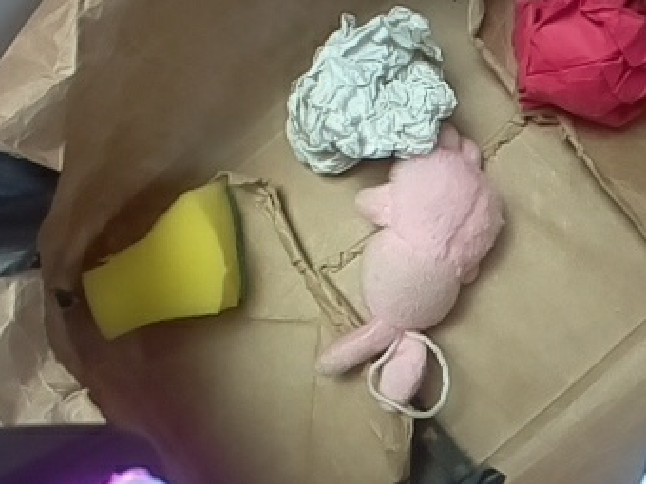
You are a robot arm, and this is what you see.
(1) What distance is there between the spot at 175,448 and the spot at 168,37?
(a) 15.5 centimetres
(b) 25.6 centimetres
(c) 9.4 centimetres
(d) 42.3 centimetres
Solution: (a)
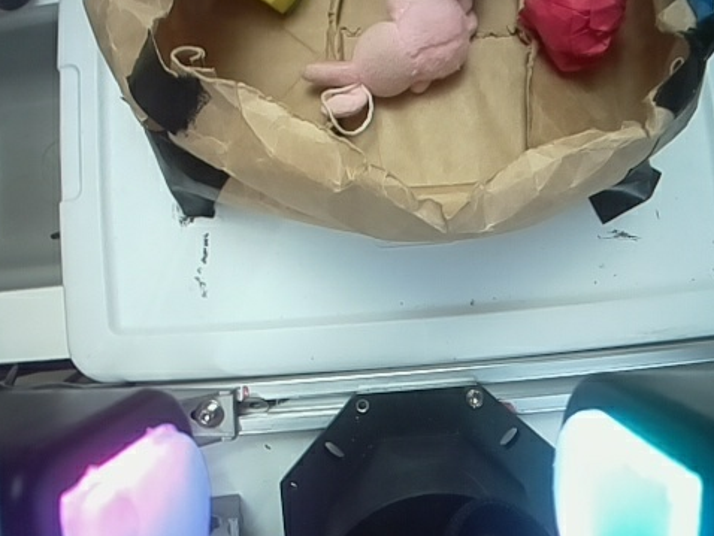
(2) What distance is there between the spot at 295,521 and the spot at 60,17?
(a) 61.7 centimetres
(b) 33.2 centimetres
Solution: (b)
